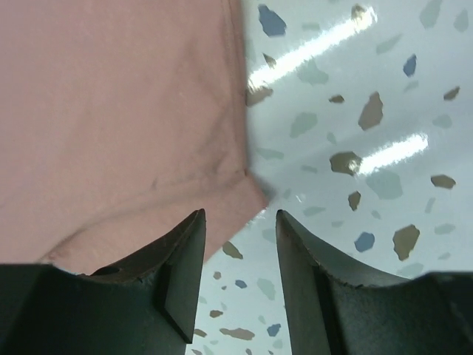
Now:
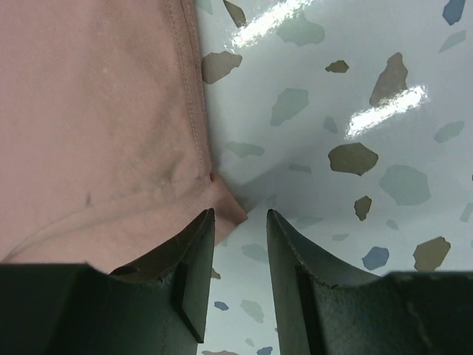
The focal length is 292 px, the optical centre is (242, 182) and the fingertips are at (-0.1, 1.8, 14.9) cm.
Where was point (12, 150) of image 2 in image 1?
[97, 148]
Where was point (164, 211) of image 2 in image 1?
[205, 198]
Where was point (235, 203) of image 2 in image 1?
[260, 193]
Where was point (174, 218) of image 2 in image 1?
[213, 204]
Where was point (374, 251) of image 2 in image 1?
[363, 236]
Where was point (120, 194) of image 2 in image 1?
[178, 180]
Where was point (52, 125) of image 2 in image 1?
[132, 130]
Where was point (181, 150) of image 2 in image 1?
[227, 150]
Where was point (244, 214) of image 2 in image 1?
[267, 202]
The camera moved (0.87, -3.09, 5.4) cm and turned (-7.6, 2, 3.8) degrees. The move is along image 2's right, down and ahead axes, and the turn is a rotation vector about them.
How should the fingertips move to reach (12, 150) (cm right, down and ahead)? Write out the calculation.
Match in image 1: (97, 148)
Lens distortion: small
Without the rotation = (97, 148) rotated by (7.6, -2, -3.8) degrees = (77, 117)
Shift in x = 77 - 12 = 65 px
Pixels from centre = 77 - 242 = -165 px
Depth = (focal length * move right - pixels from centre * move ahead) / shift = (292 * 0.87 - (-165) * 5.4) / 65 = (254.04 - (-891)) / 65 = 1145.04 / 65 = 17.6 cm
Right of the camera: about -14.1 cm
Down from the camera: about -1.9 cm
Offset = (right, down, depth) - fingertips = (-14.1, -1.9, 17.6) - (-0.1, 1.8, 14.9) = (-14.0, -3.7, 2.7) cm
Between the fingers? no
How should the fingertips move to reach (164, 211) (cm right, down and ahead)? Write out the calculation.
Match in image 1: (205, 198)
Lens distortion: small
Without the rotation = (205, 198) rotated by (7.6, -2, -3.8) degrees = (194, 162)
Shift in y = 162 - 211 = -49 px
Pixels from centre = 162 - 182 = -20 px
Depth = (focal length * move down - pixels from centre * move ahead) / shift = (292 * (-3.09) - (-20) * 5.4) / (-49) = (-902.28 - (-108)) / (-49) = -794.28 / (-49) = 16.2 cm
Right of the camera = (x - centre x) * depth / focal length = (164 - 242) * 16.2 / 292 = -4.3 cm
Down from the camera = (y - centre y) * depth / focal length = (211 - 182) * 16.2 / 292 = 1.6 cm
Offset = (right, down, depth) - fingertips = (-4.3, 1.6, 16.2) - (-0.1, 1.8, 14.9) = (-4.2, -0.2, 1.3) cm
Between the fingers? maybe
